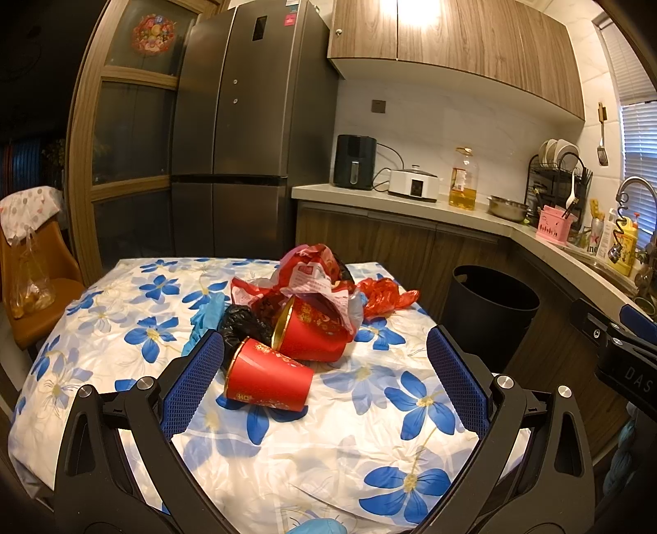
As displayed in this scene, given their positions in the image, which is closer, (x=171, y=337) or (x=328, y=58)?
(x=171, y=337)

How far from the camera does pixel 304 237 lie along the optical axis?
114.4 cm

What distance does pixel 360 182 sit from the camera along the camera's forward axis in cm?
125.9

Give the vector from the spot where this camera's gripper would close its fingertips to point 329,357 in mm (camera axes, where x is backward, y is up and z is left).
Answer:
(-170, -86, -5)

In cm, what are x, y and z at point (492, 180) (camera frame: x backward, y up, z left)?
(-124.6, 50.6, -103.8)

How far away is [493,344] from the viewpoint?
1.256 feet

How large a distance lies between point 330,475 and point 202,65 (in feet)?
4.979

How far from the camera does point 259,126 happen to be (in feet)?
2.934

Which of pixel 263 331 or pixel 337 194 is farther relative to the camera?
pixel 337 194

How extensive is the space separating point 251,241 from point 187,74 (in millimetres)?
1014

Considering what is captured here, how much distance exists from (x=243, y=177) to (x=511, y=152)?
1.561 m

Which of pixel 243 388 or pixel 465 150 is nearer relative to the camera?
pixel 243 388

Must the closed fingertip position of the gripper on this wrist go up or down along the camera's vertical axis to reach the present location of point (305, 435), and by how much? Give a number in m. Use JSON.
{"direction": "down", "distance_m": 0.150}

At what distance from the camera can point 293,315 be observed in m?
0.294

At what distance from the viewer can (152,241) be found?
1186 mm

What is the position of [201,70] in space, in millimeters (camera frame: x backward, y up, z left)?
(-869, 965, 630)

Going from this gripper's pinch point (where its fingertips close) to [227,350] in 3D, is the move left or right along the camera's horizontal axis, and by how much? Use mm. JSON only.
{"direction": "left", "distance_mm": 108}

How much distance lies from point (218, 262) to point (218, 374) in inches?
14.66

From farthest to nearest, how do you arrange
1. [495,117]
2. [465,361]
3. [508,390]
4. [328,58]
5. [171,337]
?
[495,117] → [328,58] → [171,337] → [465,361] → [508,390]

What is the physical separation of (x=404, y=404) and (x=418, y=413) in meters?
0.023

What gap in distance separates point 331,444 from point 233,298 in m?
0.235

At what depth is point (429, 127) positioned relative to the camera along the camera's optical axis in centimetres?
127.5

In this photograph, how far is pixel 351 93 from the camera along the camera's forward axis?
1339 millimetres

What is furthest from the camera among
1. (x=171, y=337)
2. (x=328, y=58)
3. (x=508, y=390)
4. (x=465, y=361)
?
(x=328, y=58)

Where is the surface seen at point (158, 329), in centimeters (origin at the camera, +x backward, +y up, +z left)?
(-31.4, -10.5, 25.8)

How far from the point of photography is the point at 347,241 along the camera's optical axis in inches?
42.75

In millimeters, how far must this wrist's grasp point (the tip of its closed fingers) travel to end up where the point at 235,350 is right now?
169
